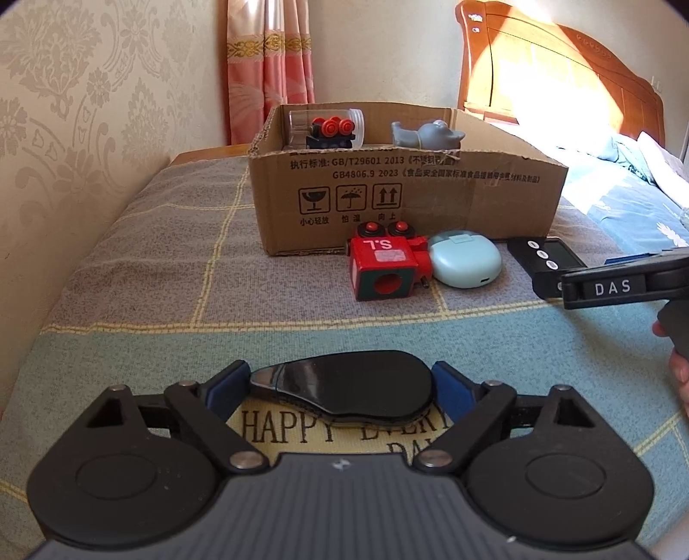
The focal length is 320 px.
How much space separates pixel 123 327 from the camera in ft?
0.575

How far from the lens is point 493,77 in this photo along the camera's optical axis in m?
1.058

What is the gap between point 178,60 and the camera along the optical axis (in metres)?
0.407

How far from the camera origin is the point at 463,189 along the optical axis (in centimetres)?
21.0

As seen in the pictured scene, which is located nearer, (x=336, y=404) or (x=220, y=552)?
(x=220, y=552)

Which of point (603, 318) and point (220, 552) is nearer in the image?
point (220, 552)

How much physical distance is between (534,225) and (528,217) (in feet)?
0.046

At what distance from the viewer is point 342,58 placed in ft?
3.724

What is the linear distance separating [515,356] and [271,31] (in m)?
0.889

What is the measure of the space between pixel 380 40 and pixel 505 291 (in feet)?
4.632

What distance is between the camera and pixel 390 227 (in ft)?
0.695

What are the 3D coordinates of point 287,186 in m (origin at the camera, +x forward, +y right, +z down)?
(0.193, -0.033, -0.064)

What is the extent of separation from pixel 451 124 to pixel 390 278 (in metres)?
0.337

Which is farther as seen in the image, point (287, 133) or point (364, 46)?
point (364, 46)

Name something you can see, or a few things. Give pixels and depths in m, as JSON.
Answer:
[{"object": "patterned blanket", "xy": [128, 258], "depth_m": 0.218}, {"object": "mint earbud case", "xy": [465, 262], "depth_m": 0.199}, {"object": "timer", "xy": [547, 258], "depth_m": 0.225}, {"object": "cardboard box", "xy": [409, 202], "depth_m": 0.213}]

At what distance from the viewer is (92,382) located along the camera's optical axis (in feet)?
0.464

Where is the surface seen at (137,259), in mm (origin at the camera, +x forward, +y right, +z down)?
(214, -159, -23)

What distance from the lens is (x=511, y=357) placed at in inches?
6.50
